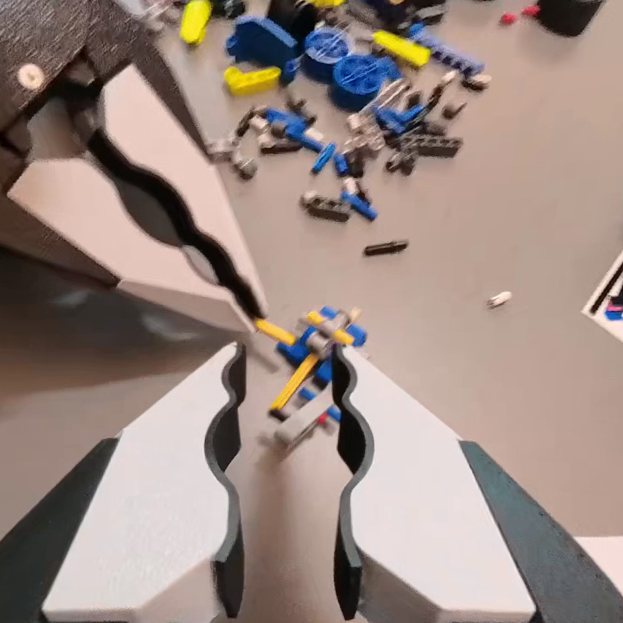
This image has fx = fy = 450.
> Determine the additional camera distance of the spot at pixel (555, 175) over the spot at pixel (428, 377). Give it in inches. Roughly is fine. Reply in plain English.
Looks like 4 inches.
> What is the distance between the beam near (299, 427) and the spot at pixel (555, 175), measured point to point in inches? Roughly is fine. Reply in plain English.
My estimate is 10 inches.
> Need to know if the axle near (275, 330) is further from the camera than the spot at pixel (552, 6). Return a boolean.
False
> If I drew a straight line from the axle near (275, 330) to the spot at pixel (270, 30), how long would it be in inches? Roughly is fine. Reply in plain English.
Close to 8 inches.
> Depth of the beam near (299, 427) from the viewer in inches? Roughly is fine. Reply in plain English.
Around 8 inches.
